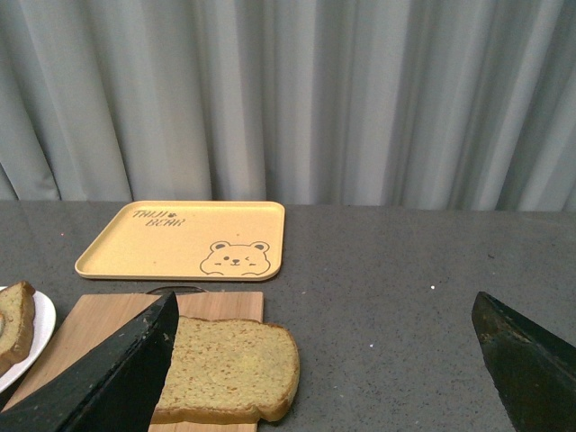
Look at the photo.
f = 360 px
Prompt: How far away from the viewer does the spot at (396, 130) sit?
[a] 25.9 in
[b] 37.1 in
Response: a

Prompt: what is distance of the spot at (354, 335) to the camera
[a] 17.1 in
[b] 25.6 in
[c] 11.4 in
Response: a

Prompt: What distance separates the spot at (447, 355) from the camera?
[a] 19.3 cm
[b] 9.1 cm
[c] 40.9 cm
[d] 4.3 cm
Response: c

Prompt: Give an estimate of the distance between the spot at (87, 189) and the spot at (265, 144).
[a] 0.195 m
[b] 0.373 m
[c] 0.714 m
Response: b

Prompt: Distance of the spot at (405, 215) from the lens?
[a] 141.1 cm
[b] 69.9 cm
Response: b

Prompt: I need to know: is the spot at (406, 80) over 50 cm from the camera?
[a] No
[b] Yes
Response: b

